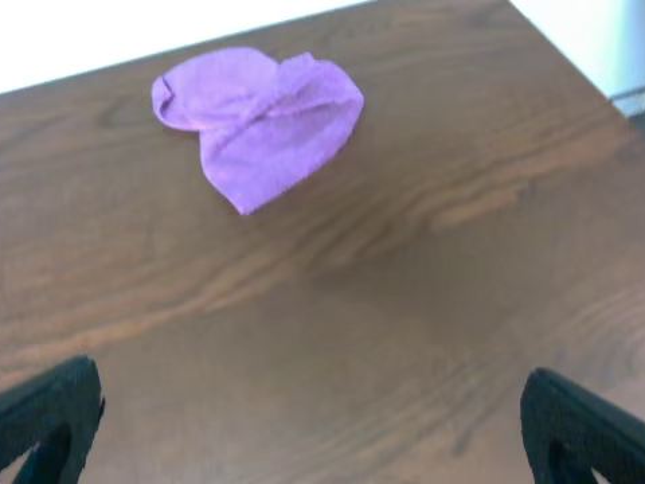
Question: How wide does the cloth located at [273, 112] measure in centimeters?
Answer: 16.8 cm

